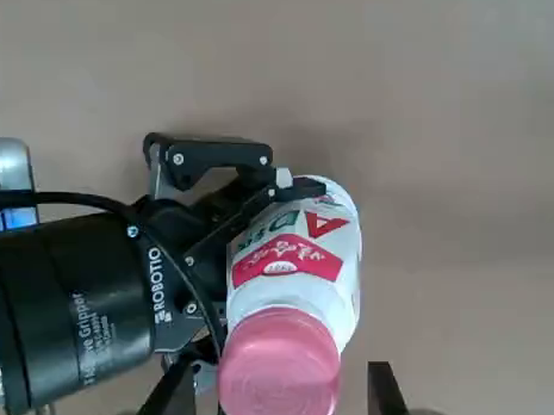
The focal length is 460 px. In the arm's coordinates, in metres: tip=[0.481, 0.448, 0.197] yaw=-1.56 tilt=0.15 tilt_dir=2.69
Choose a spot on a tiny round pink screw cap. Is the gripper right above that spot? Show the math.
Tiny round pink screw cap: pixel (280, 388)
Where the gripper would land: (283, 377)
Error right in the picture: about 0.000 m
Error up in the picture: about 0.003 m
Picture right, in the arm's axes = (cos(yaw), sin(yaw)) = (cos(-1.56), sin(-1.56)) = (0.011, -1.000)
Picture up, in the arm's axes = (-sin(yaw), cos(yaw)) = (1.000, 0.011)
Move = error right * picture right + error up * picture up = 0.000 * (0.011, -1.000) + 0.003 * (1.000, 0.011) = (0.003, 0.000) m
New position = tip + move = (0.481, 0.448) + (0.003, 0.000) = (0.484, 0.448) m
Length of the move = sqrt(0.003^2 + 0.000^2) = 0.003 m
Lined up (within 0.02 m)? 0.003 < 0.02, so yes
